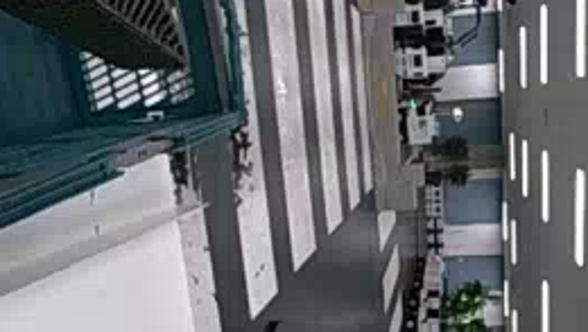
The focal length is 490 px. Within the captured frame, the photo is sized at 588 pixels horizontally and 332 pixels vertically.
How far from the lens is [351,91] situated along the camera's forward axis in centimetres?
546.3

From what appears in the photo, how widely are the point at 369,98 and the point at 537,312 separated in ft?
17.977

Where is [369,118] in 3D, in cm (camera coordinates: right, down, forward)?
(101.1, -62.1, 644.6)

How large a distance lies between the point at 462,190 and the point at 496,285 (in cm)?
252.3

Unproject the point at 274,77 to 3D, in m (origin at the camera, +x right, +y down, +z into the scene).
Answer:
(-0.105, -0.547, 3.176)

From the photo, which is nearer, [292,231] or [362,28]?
[292,231]

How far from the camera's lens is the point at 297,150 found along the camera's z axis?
137.92 inches

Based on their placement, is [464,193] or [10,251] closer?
[10,251]

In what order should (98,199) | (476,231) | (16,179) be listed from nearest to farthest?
(16,179)
(98,199)
(476,231)

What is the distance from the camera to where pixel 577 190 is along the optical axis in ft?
18.671

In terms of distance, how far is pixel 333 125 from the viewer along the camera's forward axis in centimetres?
454.6

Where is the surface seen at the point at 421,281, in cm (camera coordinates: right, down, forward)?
(285.3, 257.5, 1052.7)

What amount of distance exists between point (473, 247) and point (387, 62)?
257.78 inches

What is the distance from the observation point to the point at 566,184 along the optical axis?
251.47 inches

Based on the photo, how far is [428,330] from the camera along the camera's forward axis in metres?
8.883

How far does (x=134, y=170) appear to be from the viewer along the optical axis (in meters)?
0.582

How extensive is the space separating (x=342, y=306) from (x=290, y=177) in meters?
1.736

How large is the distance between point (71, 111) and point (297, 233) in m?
2.956

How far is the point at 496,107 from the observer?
37.847 feet

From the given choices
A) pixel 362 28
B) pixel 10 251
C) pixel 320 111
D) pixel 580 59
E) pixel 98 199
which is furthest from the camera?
pixel 362 28

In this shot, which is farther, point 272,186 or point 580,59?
point 580,59

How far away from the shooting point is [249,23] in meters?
2.848

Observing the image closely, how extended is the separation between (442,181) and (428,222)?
1.096 m
